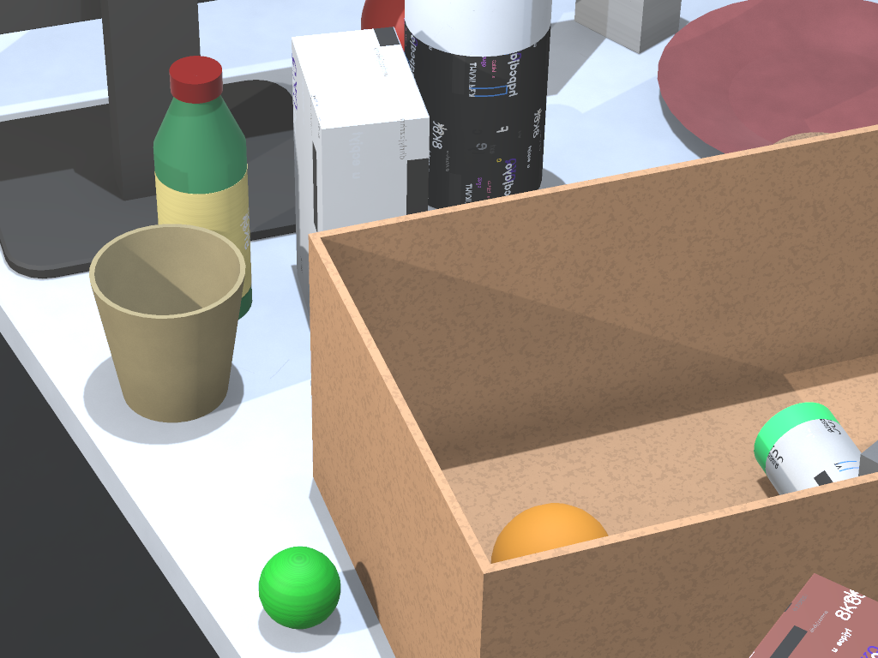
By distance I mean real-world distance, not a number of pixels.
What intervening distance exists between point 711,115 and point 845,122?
9.3cm

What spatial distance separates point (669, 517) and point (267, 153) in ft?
1.352

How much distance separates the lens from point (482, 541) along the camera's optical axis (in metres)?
1.263

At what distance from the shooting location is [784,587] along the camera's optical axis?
1085 millimetres

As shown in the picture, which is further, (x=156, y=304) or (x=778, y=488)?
(x=156, y=304)

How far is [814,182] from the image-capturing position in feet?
4.236

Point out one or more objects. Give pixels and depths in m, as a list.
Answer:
- bottle [203, 160]: 1.332 m

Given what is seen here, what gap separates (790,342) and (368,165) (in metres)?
0.275

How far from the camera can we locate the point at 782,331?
4.446 feet

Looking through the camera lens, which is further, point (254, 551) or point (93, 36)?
point (93, 36)

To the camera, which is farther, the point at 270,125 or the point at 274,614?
the point at 270,125

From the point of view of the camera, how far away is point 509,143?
55.37 inches

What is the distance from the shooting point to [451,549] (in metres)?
1.052

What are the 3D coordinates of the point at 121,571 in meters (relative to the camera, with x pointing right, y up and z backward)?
(-0.306, -0.233, -2.237)

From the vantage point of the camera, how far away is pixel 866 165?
1297 mm

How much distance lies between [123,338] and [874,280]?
0.435 meters

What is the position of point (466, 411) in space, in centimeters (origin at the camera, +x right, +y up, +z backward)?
(1.5, -4.7, -130.8)

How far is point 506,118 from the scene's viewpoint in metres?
1.393
